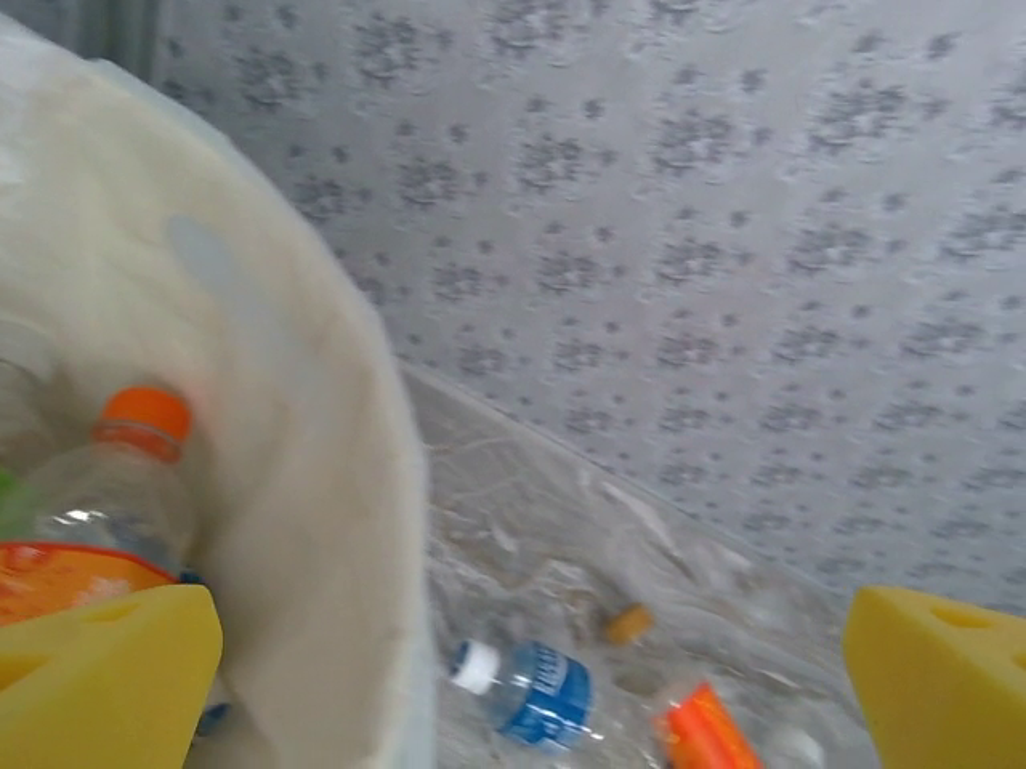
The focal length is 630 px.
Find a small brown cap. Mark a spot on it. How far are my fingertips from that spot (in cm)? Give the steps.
Where the fingertips would meet: pixel (529, 621), depth ≈ 9.3 cm
Small brown cap: pixel (629, 622), depth ≈ 49.6 cm
Ahead = object depth − fingertip depth = 49.6 − 9.3 = 40.3 cm
Right of the fingertips ≈ 8.4 cm
Down from the fingertips ≈ 15.3 cm
Total distance = √(ahead² + right² + down²) = √(40.3² + 8.4² + 15.3²) = 43.9 cm
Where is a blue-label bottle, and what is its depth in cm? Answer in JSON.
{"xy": [537, 694], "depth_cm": 40.5}
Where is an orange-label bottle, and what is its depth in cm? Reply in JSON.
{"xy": [706, 736], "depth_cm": 46.3}
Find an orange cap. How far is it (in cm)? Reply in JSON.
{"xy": [149, 409], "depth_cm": 24.5}
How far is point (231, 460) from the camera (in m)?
0.246
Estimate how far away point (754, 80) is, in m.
0.335
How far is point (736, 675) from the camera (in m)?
0.580
